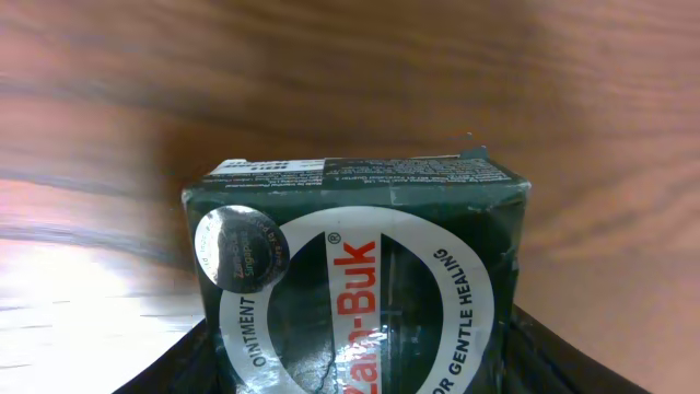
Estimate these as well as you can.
1. How far does the camera sit from the dark green zam-buk box near x=356, y=274 in centimeters?
6.6 centimetres.
2. How far does the camera sit from the point at x=74, y=118 in centimeters?
9.2 centimetres.
3. How far does the camera sit from the point at x=199, y=79 in centimeters?
10.3 centimetres.
4. How far does the camera sit from the point at x=686, y=236 in centimeters?
22.2 centimetres.
5. How far does the camera sit from the point at x=155, y=41 in centimeters?
9.7 centimetres.
